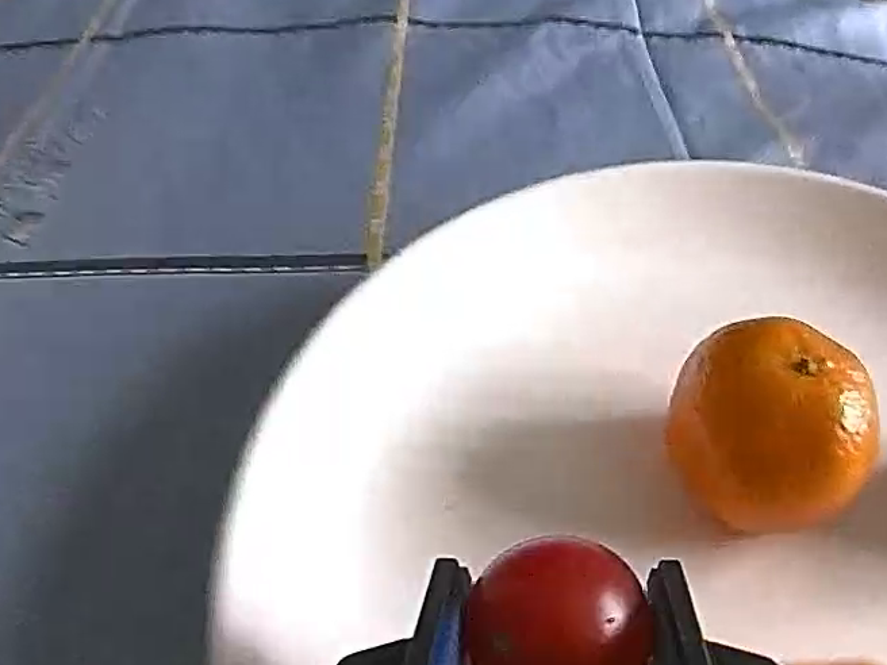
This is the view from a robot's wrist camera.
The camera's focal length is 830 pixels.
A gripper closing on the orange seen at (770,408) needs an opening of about 4.5 cm.
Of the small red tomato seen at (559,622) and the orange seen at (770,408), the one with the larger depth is the orange.
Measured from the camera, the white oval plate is 19.1 cm away.
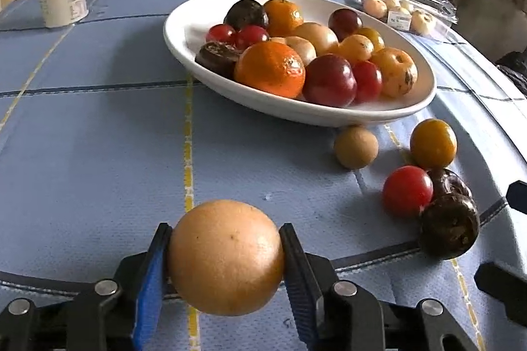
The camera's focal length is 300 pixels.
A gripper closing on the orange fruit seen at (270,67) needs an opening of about 4.2 cm.
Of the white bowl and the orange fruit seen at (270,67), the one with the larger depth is the white bowl.
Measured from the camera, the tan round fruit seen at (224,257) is 9.3 cm away.
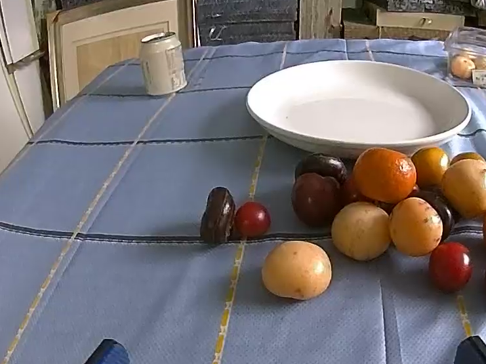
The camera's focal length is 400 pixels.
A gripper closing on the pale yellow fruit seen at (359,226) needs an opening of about 4.1 cm.
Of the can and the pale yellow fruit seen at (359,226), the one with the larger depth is the can.
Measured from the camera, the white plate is 47.6 cm away.
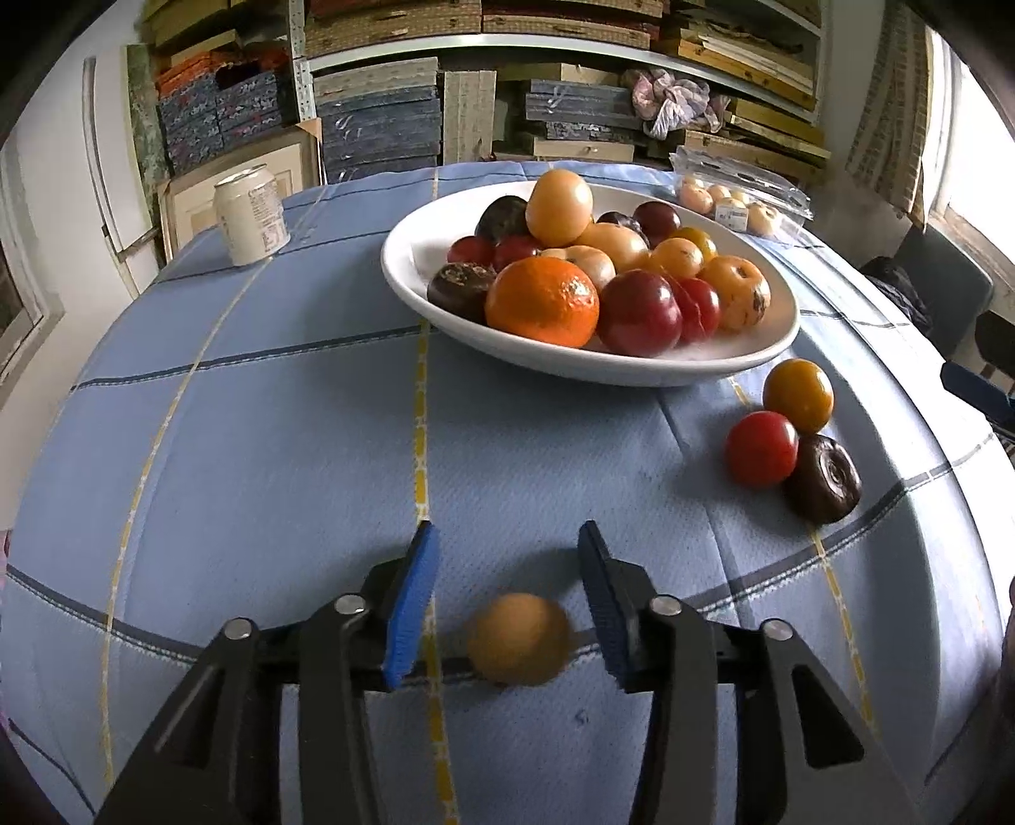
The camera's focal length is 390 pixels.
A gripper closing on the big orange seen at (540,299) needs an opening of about 4.2 cm.
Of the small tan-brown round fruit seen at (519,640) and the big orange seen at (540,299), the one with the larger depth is the big orange.
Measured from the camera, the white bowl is 22.0 cm away.
